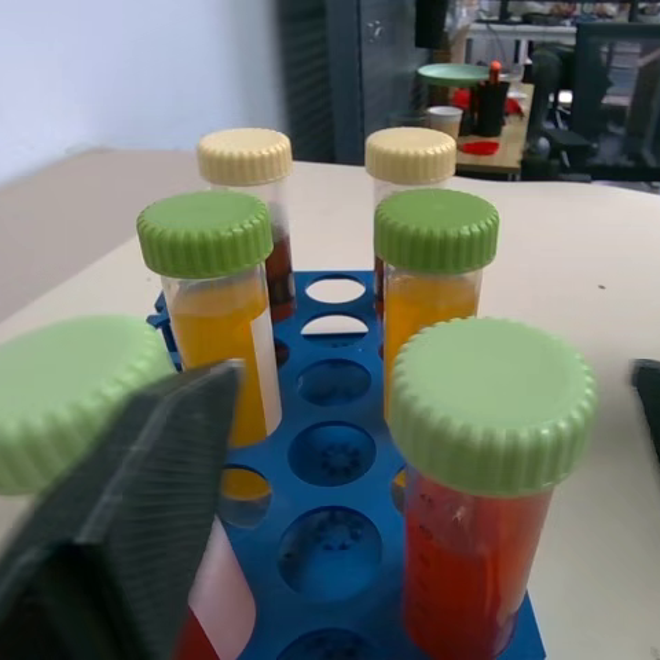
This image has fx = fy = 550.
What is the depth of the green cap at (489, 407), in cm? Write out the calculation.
Actual size ≈ 3.2 cm
Edges: (391, 398), (591, 417)
Size in pixels = √((591 − 391)² + (417 − 398)²) = 201 px
Depth = focal length × actual size ÷ size in pixels = 550 × 3.2 ÷ 201 = 8.8 cm
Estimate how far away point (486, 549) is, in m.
0.097
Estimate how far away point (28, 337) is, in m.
0.096
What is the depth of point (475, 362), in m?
0.095
